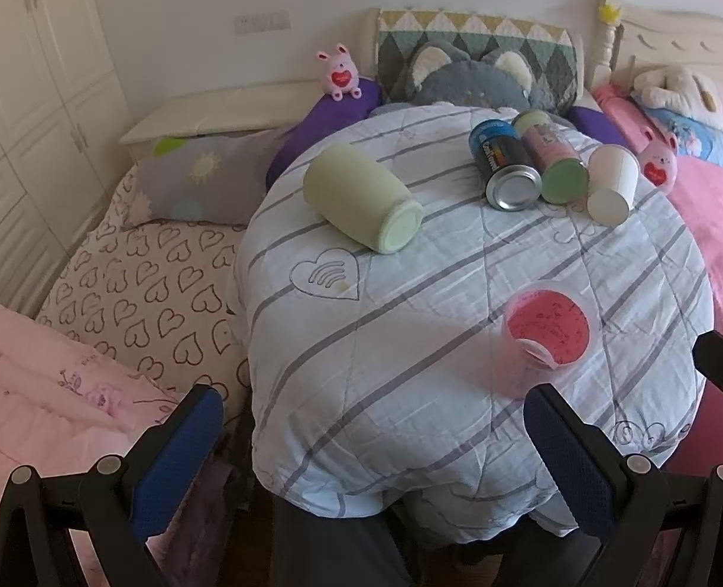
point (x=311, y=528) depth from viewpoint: 34 cm
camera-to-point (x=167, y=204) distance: 106 cm
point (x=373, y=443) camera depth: 25 cm
